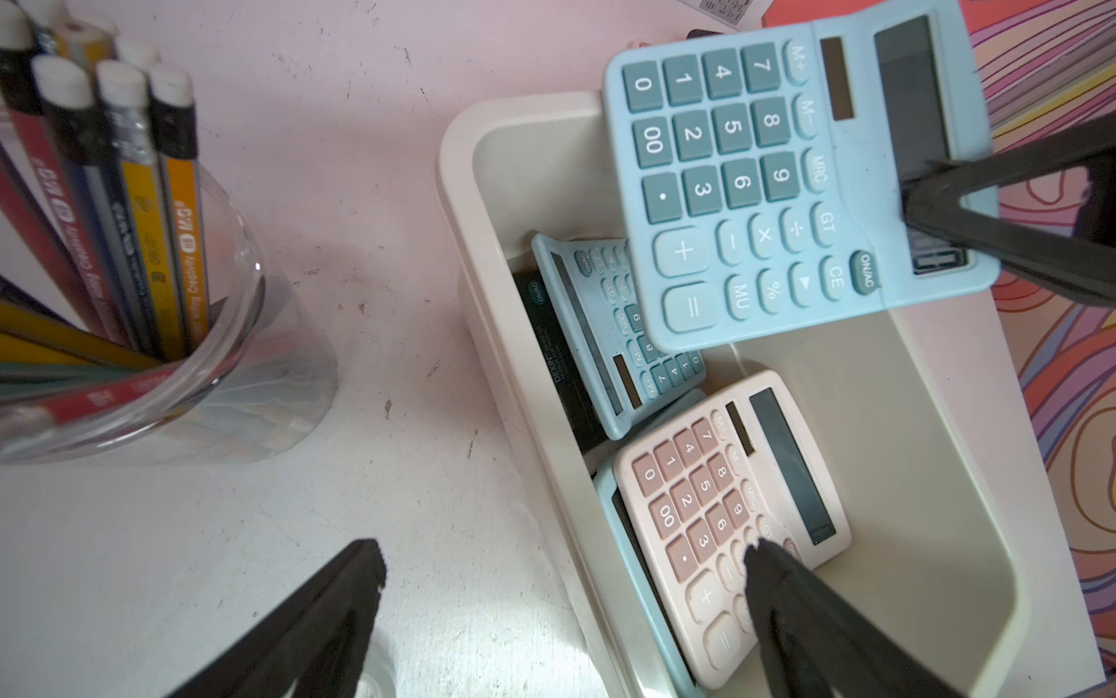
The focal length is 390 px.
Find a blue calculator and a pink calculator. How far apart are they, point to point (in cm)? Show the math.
Blue calculator: pixel (754, 182), depth ≈ 16.7 cm
Pink calculator: pixel (723, 501), depth ≈ 22.7 cm
Difference in the image plane ≈ 15.0 cm
Depth difference = 22.7 − 16.7 = 6.0 cm
Straight-line distance = √(difference in the image plane² + depth difference²) = √(15.0² + 6.0²) = 16.2 cm
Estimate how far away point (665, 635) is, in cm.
19.2
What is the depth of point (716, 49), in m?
0.166
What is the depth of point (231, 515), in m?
0.202
